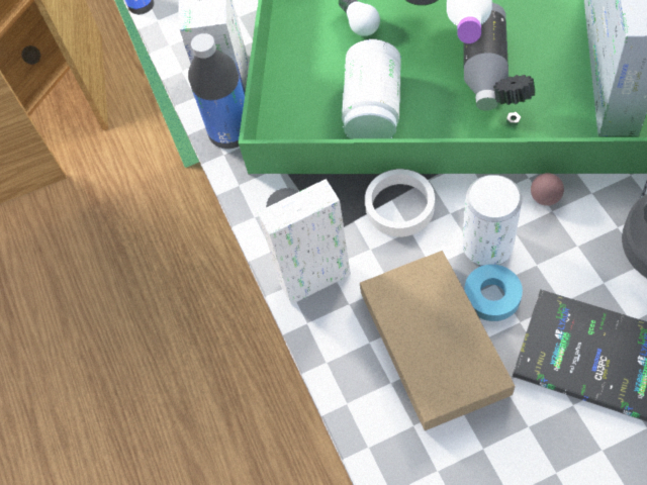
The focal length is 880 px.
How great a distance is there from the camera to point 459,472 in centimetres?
102.1

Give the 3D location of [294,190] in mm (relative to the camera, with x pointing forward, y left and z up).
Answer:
(1210, 40, 72)

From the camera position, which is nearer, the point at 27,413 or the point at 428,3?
the point at 428,3

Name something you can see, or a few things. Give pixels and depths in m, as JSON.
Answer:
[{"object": "box", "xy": [436, 341], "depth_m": 1.068}, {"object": "ball", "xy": [547, 189], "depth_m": 1.148}, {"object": "bottle", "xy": [487, 59], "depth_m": 1.230}, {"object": "book", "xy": [598, 356], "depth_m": 1.059}]

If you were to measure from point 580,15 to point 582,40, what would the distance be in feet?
0.16

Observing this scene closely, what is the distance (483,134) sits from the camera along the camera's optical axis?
48.96 inches

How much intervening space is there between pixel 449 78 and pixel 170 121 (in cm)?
83.0

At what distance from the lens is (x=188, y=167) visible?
2.09 meters

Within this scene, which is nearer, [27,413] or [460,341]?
[460,341]

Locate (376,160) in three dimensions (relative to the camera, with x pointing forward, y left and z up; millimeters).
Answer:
(1203, -72, 112)

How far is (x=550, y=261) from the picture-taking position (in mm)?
1141

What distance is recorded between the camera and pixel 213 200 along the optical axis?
204.0 cm

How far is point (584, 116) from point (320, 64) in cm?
39.3

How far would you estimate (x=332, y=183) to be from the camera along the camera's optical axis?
1.23 metres

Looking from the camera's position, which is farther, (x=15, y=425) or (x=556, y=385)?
(x=15, y=425)

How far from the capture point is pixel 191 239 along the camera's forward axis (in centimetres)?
199.4

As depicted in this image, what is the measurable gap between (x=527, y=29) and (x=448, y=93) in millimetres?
166

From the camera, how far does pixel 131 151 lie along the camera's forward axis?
7.001 ft
